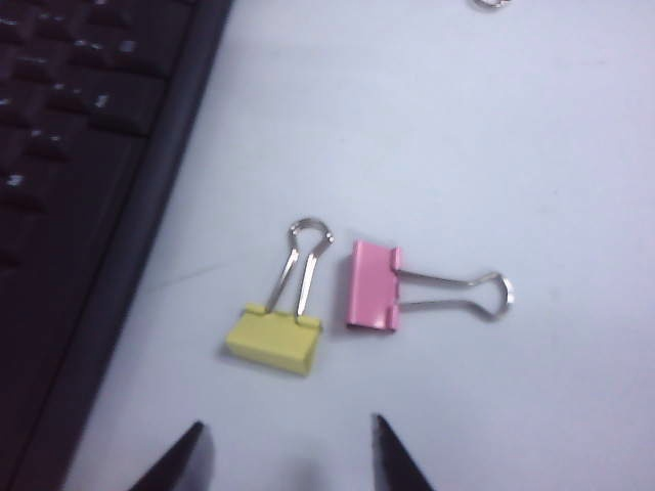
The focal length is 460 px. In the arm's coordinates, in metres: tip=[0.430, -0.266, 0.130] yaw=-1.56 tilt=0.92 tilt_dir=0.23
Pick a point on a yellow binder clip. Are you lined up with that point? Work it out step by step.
Yellow binder clip: pixel (272, 339)
Going straight down, the gripper lands at: (340, 434)
Gap right in the picture ≈ -0.019 m
Gap up in the picture ≈ 0.026 m
Picture right, in the arm's axes = (cos(yaw), sin(yaw)) = (cos(-1.56), sin(-1.56)) = (0.011, -1.000)
Picture up, in the arm's axes = (-sin(yaw), cos(yaw)) = (1.000, 0.011)
Move = gap right × picture right + gap up × picture up = -0.019 × (0.011, -1.000) + 0.026 × (1.000, 0.011) = (0.026, 0.019) m
Goal = tip + move = (0.430, -0.266) + (0.026, 0.019) = (0.456, -0.247) m
Length of the move = √(0.026² + 0.019²) = 0.032 m
Lined up (within 0.02 m)? 0.032 ≥ 0.02, so no
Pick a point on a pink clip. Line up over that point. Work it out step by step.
Pink clip: pixel (373, 286)
Going straight down, the gripper lands at: (340, 434)
Gap right in the picture ≈ 0.010 m
Gap up in the picture ≈ 0.041 m
Picture right, in the arm's axes = (cos(yaw), sin(yaw)) = (cos(-1.56), sin(-1.56)) = (0.011, -1.000)
Picture up, in the arm's axes = (-sin(yaw), cos(yaw)) = (1.000, 0.011)
Move = gap right × picture right + gap up × picture up = 0.010 × (0.011, -1.000) + 0.041 × (1.000, 0.011) = (0.041, -0.010) m
Goal = tip + move = (0.430, -0.266) + (0.041, -0.010) = (0.471, -0.276) m
Length of the move = √(0.041² + (-0.010)²) = 0.042 m
Lined up already (within 0.02 m)? 0.042 ≥ 0.02, so no
